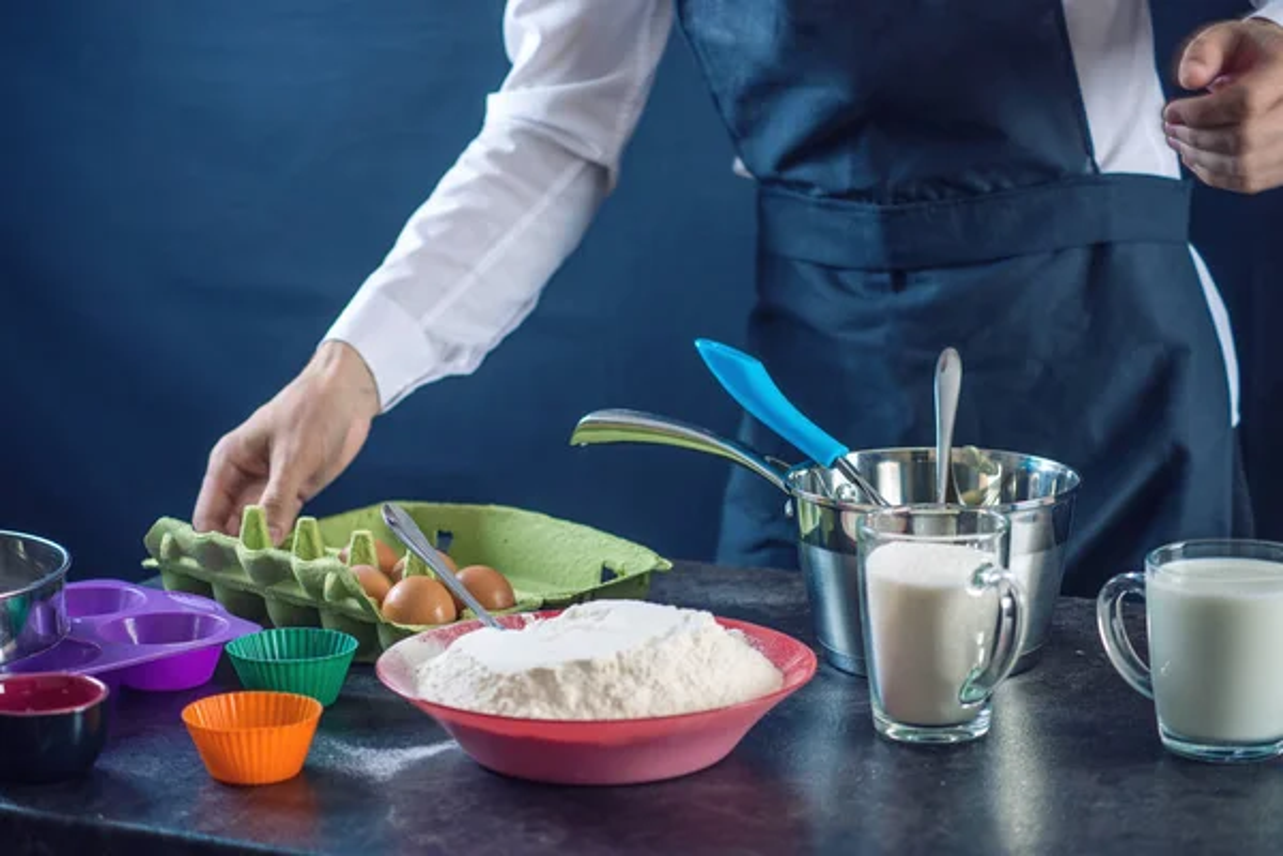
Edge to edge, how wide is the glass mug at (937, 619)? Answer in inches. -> 3.5 inches
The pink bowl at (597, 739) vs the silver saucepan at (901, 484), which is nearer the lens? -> the pink bowl
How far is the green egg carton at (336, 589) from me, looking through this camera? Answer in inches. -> 68.9 inches
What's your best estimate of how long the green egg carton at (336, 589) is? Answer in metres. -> 0.334 metres
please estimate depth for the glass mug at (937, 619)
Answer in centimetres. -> 158.4 centimetres
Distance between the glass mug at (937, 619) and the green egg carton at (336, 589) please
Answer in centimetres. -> 38.0 centimetres
